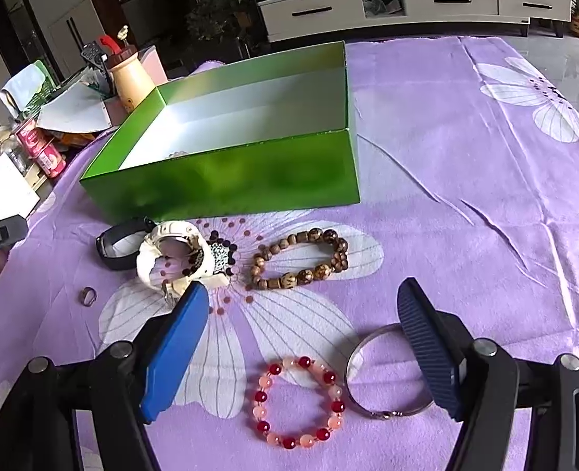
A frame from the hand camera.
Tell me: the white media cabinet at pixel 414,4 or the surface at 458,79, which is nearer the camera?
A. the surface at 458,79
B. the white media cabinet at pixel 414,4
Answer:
A
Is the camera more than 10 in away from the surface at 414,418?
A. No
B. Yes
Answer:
A
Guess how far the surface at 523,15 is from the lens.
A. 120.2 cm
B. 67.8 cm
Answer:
A
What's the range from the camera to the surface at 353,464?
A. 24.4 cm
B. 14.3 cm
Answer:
B
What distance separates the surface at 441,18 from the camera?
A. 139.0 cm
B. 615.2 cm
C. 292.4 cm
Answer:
A
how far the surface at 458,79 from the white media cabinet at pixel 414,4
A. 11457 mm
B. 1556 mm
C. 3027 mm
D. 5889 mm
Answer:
B
